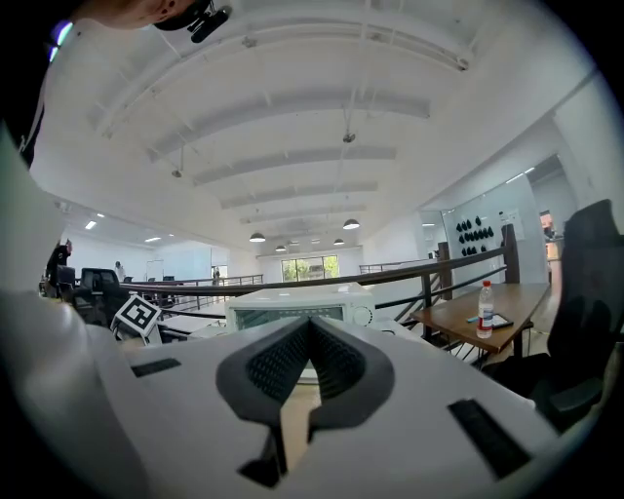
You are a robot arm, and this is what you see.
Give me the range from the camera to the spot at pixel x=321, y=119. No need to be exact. 2.2 m
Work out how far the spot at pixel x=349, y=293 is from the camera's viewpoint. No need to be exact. 0.4 m
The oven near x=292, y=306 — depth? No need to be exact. 0.4 m
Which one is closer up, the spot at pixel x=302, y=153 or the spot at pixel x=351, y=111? the spot at pixel x=351, y=111
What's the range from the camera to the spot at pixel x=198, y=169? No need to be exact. 2.8 m
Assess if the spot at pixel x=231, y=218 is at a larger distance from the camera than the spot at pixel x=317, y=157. yes
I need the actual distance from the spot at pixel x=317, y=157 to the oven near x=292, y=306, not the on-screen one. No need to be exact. 3.6 m
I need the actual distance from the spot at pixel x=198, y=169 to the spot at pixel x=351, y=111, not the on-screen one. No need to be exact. 3.6 m
